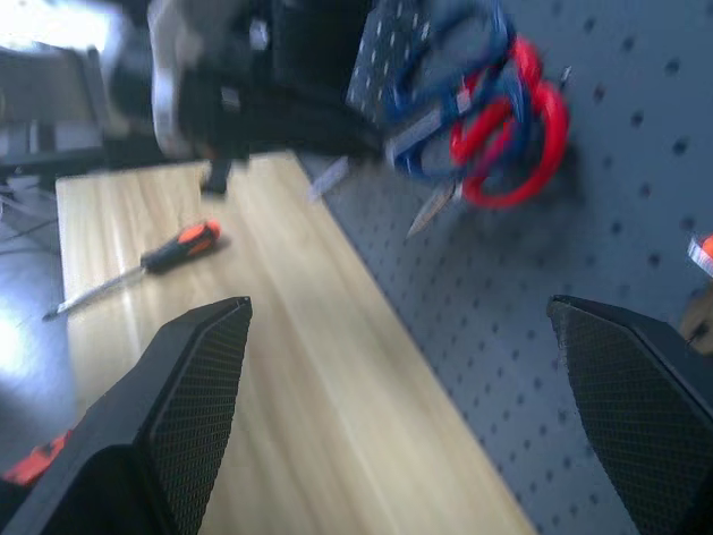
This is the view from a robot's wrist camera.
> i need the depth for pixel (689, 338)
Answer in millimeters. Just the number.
201
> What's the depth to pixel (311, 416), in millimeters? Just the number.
361
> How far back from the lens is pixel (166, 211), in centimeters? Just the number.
50.8
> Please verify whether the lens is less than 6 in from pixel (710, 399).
yes
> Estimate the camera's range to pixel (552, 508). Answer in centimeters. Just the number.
30.8
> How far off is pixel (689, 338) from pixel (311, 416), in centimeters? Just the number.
26.2
